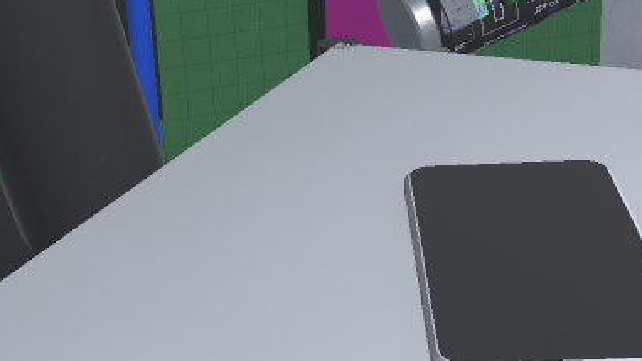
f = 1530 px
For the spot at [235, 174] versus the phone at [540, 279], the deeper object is the spot at [235, 174].
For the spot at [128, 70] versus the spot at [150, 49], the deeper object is the spot at [150, 49].
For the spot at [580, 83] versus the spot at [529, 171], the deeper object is the spot at [580, 83].
